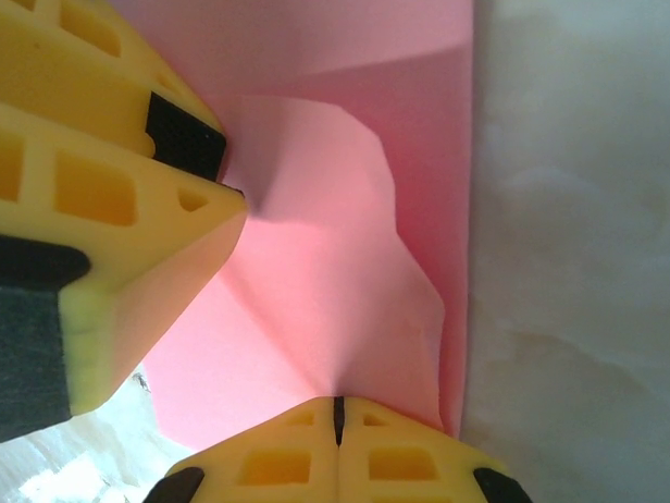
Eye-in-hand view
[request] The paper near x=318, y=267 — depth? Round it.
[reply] 0.08 m
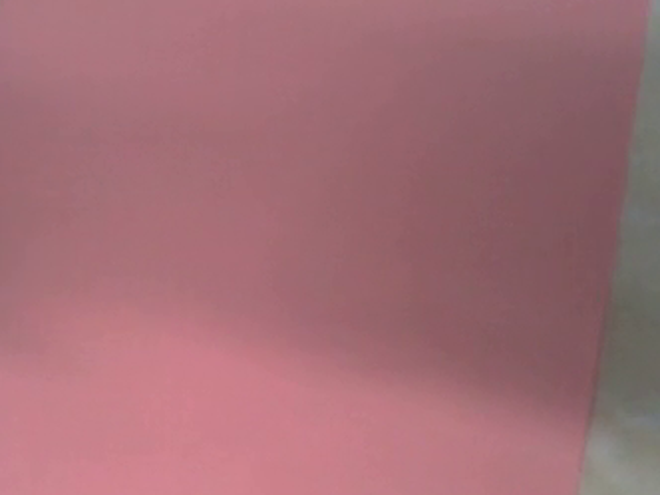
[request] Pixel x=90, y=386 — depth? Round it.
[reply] 0.22 m
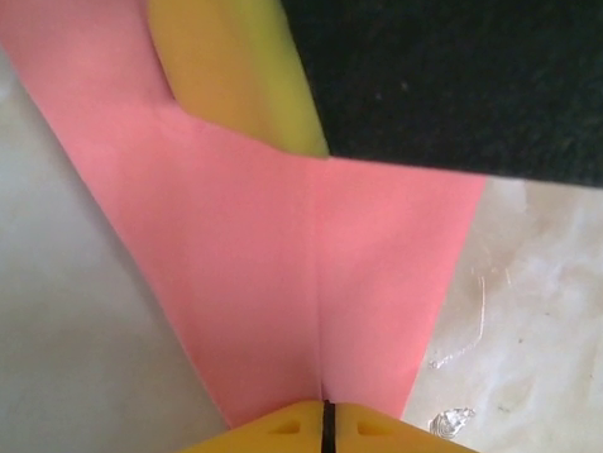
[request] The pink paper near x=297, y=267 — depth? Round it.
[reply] 0.09 m
